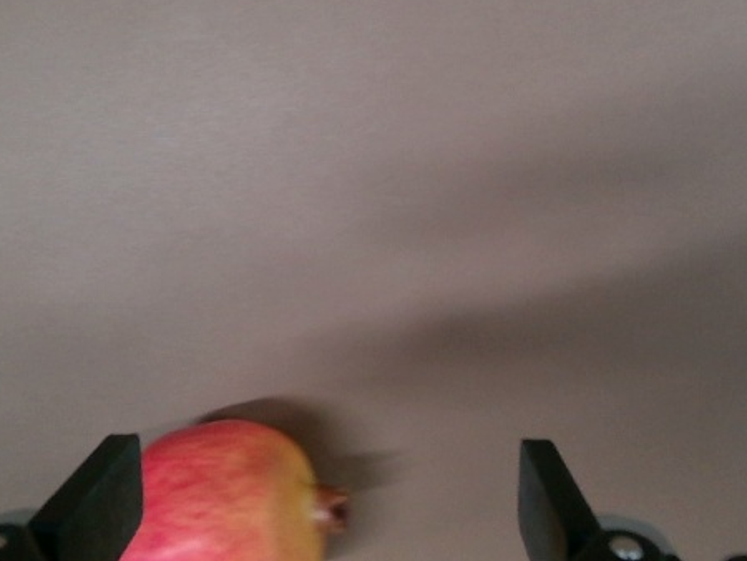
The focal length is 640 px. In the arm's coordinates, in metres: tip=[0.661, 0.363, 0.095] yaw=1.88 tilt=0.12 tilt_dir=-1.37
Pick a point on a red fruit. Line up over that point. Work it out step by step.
Red fruit: pixel (238, 517)
Spot straight below the gripper: (377, 341)
Offset right in the picture: about -0.039 m
Offset up in the picture: about -0.041 m
Picture right, in the arm's axes = (cos(yaw), sin(yaw)) = (cos(1.88), sin(1.88)) = (-0.304, 0.953)
Picture up, in the arm's axes = (-sin(yaw), cos(yaw)) = (-0.953, -0.304)
Move = offset right * picture right + offset up * picture up = -0.039 * (-0.304, 0.953) + (-0.041) * (-0.953, -0.304) = (0.051, -0.025) m
Goal = tip + move = (0.661, 0.363) + (0.051, -0.025) = (0.712, 0.338) m
Distance to move = sqrt(0.051^2 + (-0.025)^2) = 0.057 m
Lined up before the move (within 0.02 m)? 0.057 >= 0.02, so no
